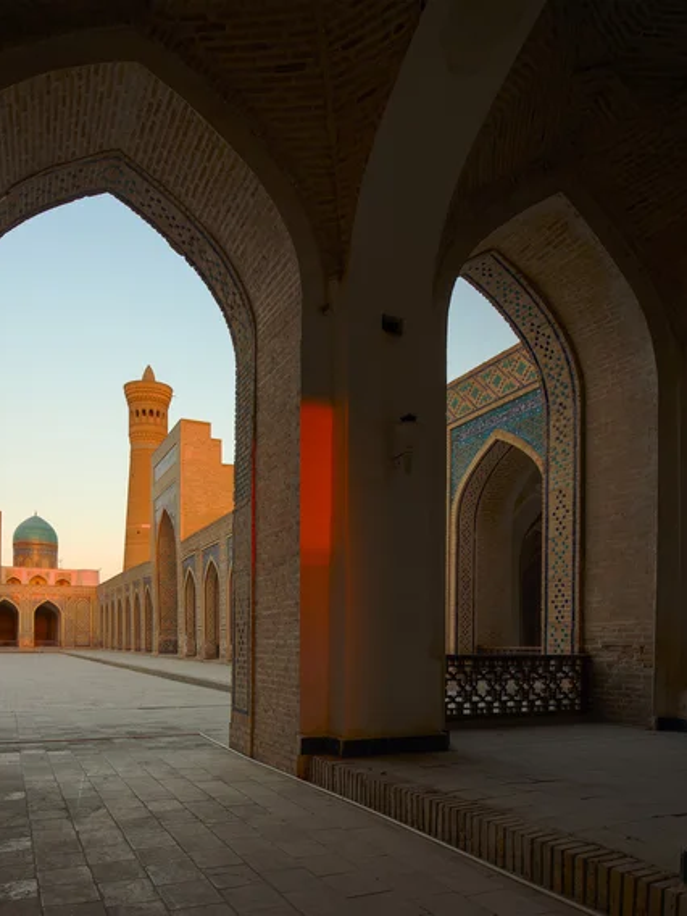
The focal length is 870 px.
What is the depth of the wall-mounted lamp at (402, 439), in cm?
563.3
